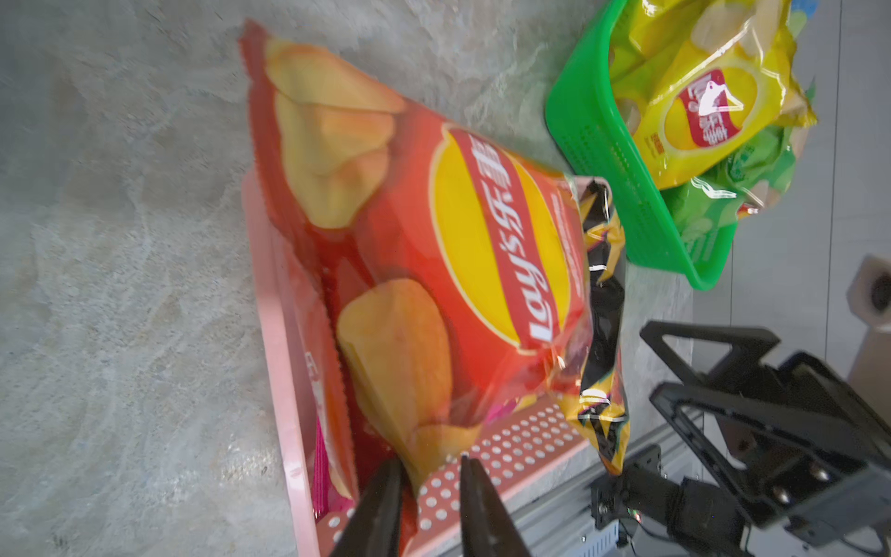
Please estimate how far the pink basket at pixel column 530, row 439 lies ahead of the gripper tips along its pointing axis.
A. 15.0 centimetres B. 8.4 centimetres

A

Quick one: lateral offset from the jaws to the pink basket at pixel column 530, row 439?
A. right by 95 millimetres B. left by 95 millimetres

A

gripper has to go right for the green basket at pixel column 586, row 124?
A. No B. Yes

B

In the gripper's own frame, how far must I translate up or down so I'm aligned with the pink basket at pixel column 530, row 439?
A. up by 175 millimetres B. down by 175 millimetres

B

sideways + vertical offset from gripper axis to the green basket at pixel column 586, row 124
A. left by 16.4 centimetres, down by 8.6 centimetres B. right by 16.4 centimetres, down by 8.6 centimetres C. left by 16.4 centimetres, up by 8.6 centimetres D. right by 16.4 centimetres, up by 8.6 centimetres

D

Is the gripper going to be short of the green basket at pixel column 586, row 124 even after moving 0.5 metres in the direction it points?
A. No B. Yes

A

